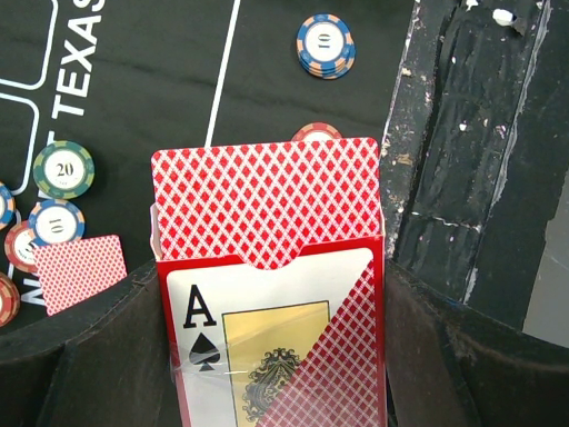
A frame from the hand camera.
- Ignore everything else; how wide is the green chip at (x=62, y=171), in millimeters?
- 41 millimeters
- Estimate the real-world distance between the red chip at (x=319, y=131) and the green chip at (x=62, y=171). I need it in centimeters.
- 18.4 centimeters
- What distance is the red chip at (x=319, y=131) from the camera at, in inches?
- 12.8 inches
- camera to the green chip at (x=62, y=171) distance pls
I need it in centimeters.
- 30.0 centimeters
